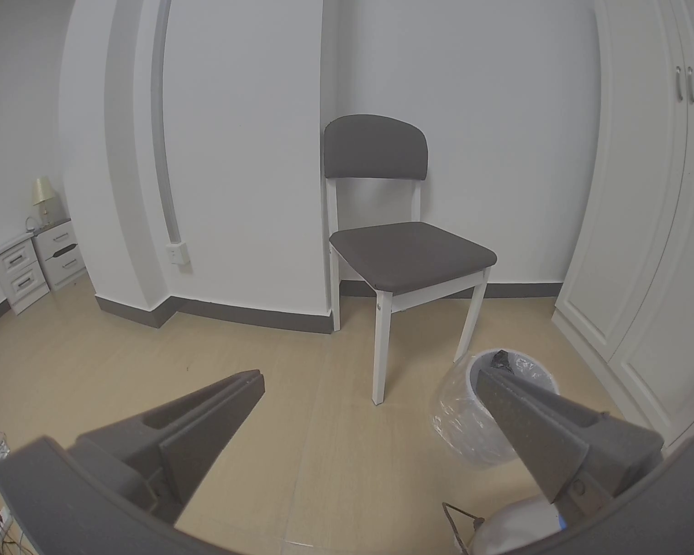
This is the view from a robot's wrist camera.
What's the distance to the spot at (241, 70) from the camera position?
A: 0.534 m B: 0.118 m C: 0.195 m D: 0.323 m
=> A
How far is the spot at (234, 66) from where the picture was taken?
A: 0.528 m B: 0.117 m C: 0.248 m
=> A
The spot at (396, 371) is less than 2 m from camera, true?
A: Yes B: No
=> A
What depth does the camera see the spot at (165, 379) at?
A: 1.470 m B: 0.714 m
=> B
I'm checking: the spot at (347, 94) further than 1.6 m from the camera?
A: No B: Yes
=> A
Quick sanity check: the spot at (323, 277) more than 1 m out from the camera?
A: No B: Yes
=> A
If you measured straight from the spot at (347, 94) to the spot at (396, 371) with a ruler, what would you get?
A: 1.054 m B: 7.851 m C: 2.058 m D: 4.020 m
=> A
